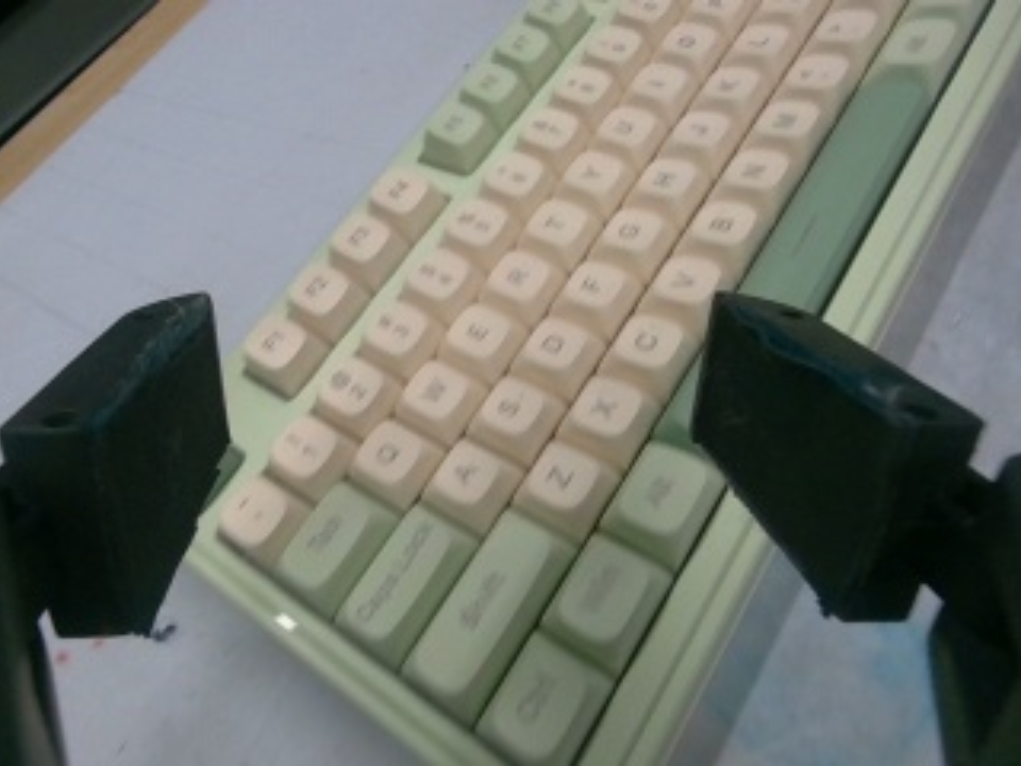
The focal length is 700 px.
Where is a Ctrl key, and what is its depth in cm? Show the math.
Position in the image: (553, 694)
Edges: (505, 684), (585, 731)
Size in pixels = √((585 − 505)² + (731 − 684)²) = 93 px
Real size ≈ 1.6 cm
Depth = focal length × real size / size in pixels = 700 × 1.6 / 93 = 12.0 cm
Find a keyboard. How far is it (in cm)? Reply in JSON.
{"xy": [476, 534], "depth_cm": 14.9}
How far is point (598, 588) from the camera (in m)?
0.133
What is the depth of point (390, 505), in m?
0.158
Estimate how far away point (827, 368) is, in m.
0.080
